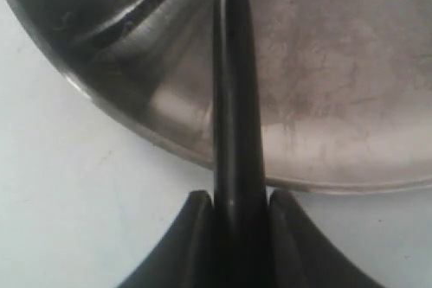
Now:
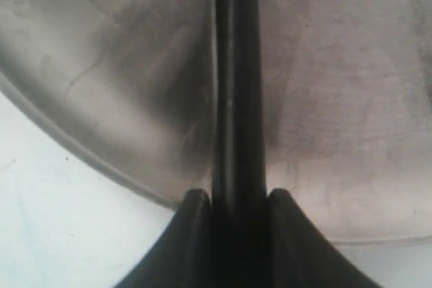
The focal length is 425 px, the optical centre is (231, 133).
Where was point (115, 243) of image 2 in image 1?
hidden
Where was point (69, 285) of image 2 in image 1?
hidden
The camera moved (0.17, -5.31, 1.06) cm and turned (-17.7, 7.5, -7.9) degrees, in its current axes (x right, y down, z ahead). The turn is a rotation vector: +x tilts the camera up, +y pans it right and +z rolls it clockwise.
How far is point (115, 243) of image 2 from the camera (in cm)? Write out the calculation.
In image 1: hidden, so can't triangulate
Estimated depth ≈ 14.4 cm
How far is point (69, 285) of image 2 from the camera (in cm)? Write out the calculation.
In image 1: hidden, so can't triangulate
Estimated depth ≈ 14.6 cm
